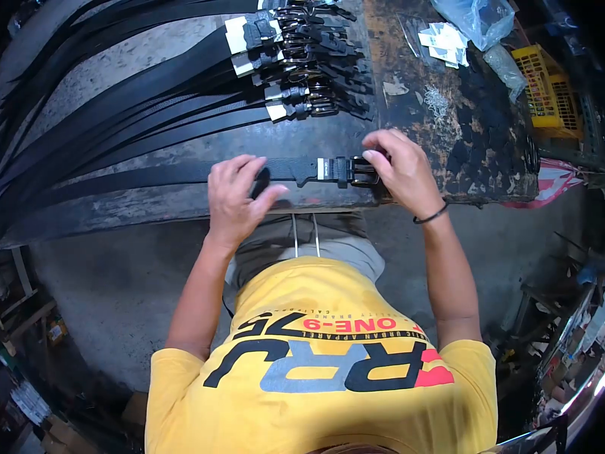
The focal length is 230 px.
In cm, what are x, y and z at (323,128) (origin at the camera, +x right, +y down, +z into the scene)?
(3.8, -16.5, 36.7)

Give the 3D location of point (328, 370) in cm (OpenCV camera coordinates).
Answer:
(2.7, 13.2, 18.4)

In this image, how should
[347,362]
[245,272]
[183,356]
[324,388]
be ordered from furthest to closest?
[245,272]
[183,356]
[347,362]
[324,388]

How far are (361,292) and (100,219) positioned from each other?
52.2cm

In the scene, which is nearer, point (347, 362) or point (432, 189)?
point (347, 362)

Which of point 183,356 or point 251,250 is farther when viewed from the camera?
point 251,250

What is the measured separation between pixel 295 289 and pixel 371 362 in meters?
0.17

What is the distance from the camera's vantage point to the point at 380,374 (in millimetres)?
179

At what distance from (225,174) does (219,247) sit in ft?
0.35

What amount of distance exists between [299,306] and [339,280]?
0.09 metres

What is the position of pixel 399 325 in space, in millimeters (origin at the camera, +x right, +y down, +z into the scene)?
(116, 114, 238)

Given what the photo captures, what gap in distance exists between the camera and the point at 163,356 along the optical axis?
0.23m

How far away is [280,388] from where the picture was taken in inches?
6.53

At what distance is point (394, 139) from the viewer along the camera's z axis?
26.2cm

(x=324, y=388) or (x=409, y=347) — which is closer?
(x=324, y=388)

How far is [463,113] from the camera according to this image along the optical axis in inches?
14.51

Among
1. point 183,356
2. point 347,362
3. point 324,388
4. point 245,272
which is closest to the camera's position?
point 324,388

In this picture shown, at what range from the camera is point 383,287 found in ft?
4.90

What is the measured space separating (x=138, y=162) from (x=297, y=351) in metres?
0.41

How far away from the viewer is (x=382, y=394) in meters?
0.16

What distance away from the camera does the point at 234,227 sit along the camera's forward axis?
1.043 feet

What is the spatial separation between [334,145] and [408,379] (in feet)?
1.14

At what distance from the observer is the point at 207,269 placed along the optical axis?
32.1 centimetres
